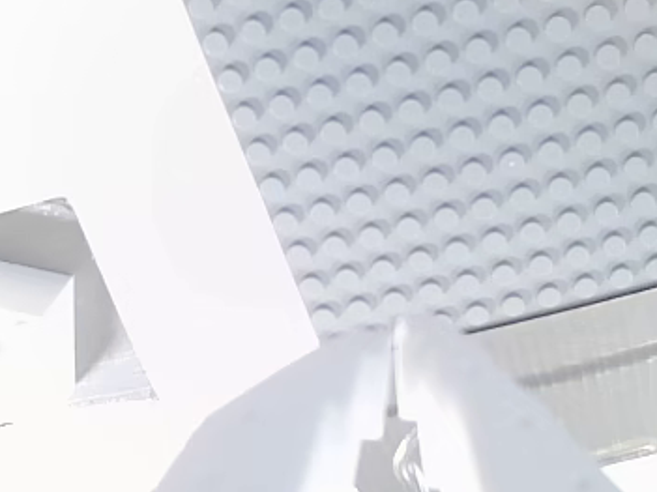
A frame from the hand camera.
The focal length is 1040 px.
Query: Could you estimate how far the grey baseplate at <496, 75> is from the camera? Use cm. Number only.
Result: 19.6
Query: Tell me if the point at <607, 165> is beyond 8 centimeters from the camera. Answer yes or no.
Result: Yes
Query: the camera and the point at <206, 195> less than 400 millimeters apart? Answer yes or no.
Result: Yes
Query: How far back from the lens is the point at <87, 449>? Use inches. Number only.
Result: 10.1
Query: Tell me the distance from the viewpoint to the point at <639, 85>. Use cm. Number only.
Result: 19.2
